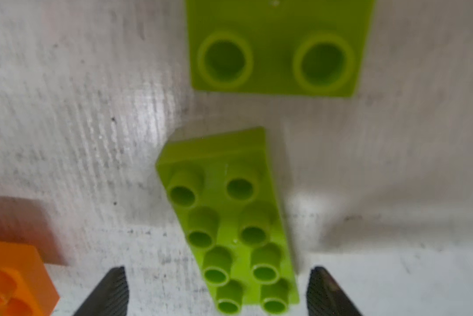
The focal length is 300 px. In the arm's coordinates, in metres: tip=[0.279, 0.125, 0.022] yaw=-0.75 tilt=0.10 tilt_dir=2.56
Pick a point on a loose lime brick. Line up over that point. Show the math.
Loose lime brick: at (234, 222)
Going straight down, the gripper lands at: (214, 283)
Offset right in the image ≈ 0.006 m
Offset up in the image ≈ 0.023 m
Image right, in the arm's axes = (cos(yaw), sin(yaw)) = (cos(-0.75), sin(-0.75)) = (0.732, -0.682)
Image up, in the arm's axes = (-sin(yaw), cos(yaw)) = (0.682, 0.732)
Move = offset right × image right + offset up × image up = 0.006 × (0.732, -0.682) + 0.023 × (0.682, 0.732) = (0.020, 0.013) m
Target = tip + move = (0.279, 0.125) + (0.020, 0.013) = (0.299, 0.138) m
Length of the move = √(0.020² + 0.013²) = 0.024 m
Lined up before the move (within 0.02 m)? 0.024 ≥ 0.02, so no
